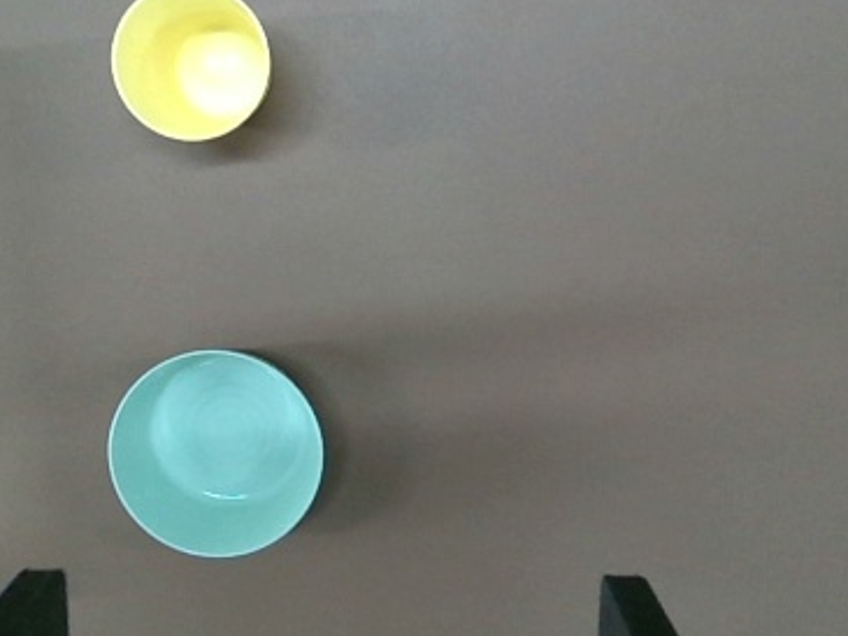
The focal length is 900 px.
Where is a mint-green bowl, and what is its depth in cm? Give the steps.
Pixel: (214, 435)
Edges: (110, 453), (321, 453)
Apparent size = 321 - 110 = 211 px
True size ≈ 12.2 cm
Distance = focal length * true size / apparent size = 900 * 12.2 / 211 = 52.0 cm
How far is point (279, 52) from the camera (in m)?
0.515
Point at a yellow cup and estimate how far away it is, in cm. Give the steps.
Pixel: (189, 59)
Edges: (112, 60), (268, 60)
Apparent size = 268 - 112 = 156 px
True size ≈ 8.4 cm
Distance = focal length * true size / apparent size = 900 * 8.4 / 156 = 48.5 cm
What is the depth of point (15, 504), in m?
0.557
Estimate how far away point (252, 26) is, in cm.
46.8
